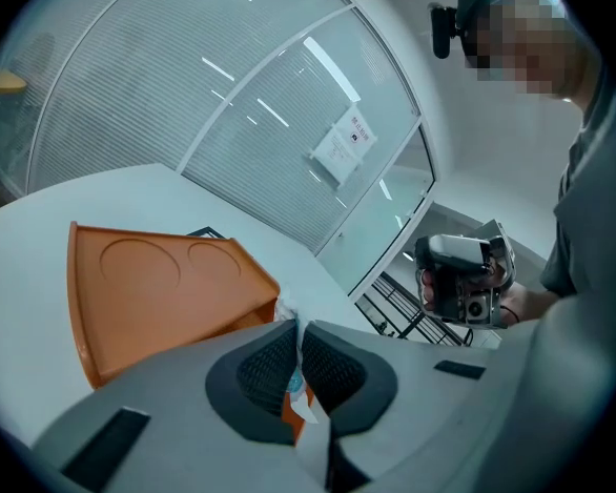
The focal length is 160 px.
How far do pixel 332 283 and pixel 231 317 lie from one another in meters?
0.67

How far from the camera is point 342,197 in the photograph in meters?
1.11

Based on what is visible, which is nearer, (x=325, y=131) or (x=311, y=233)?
(x=325, y=131)

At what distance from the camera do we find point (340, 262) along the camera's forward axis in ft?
5.45

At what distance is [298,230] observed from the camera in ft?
3.57

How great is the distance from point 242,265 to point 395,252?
2001 mm

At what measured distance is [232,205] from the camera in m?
0.75

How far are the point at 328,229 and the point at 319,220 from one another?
0.420 ft

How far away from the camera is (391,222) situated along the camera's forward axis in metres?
1.70

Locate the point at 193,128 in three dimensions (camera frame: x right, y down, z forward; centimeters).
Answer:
(-53.0, -55.1, 52.4)

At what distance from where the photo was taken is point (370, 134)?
36.85 inches

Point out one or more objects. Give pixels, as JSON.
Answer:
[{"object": "tissue", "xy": [285, 308]}, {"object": "orange box", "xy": [151, 285]}]

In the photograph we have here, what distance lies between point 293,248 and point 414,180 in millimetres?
1660

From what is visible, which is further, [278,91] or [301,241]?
[301,241]

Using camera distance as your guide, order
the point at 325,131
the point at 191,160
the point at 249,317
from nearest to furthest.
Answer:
the point at 249,317
the point at 191,160
the point at 325,131

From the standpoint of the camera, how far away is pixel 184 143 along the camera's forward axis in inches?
21.16

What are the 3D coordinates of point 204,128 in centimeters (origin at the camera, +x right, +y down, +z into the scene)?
(-48.0, -55.1, 54.2)

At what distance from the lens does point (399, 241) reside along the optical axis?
70.63 inches
